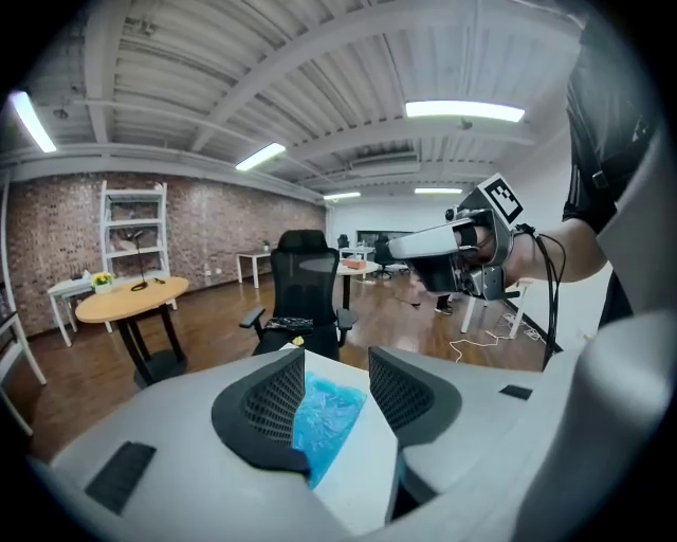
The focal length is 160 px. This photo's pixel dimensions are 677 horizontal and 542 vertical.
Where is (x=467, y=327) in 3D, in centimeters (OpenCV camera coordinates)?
(162.5, 74.6, 156.7)

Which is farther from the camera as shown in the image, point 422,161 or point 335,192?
point 335,192

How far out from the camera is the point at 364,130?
210.9 cm

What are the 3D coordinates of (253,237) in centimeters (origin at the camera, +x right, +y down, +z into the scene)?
(-211.2, -76.7, 383.9)

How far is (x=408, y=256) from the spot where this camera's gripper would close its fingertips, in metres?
0.12

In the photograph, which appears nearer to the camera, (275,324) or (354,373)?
(354,373)

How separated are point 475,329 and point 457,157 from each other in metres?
3.59

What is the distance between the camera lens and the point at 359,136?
2.18 meters

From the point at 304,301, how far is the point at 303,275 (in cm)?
18.8

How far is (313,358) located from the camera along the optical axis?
41.9 cm

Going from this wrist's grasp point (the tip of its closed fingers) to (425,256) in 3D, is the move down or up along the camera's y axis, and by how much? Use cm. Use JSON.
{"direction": "up", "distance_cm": 6.6}

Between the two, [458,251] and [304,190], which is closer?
[458,251]

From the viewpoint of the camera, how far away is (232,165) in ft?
7.98

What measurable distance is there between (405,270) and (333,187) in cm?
366.8

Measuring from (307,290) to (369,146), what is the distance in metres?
3.26

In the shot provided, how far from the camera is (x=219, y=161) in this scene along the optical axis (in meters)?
2.25

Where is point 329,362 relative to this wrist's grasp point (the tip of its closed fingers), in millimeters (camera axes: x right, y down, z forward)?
(-23, 211, 293)

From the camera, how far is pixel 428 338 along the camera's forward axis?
159.6 cm

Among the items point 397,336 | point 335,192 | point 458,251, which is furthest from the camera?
point 335,192

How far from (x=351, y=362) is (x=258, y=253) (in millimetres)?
3012

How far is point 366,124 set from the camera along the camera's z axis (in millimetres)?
2076

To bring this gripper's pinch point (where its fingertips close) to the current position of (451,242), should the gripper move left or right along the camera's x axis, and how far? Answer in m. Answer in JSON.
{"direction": "right", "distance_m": 0.115}

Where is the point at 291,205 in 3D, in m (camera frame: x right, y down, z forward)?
(-1.421, -2.006, 4.930)

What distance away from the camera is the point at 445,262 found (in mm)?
176

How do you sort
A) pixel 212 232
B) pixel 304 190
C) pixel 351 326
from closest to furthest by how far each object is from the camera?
pixel 351 326 < pixel 212 232 < pixel 304 190

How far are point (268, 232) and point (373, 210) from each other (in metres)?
3.62

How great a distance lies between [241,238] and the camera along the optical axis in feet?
11.64
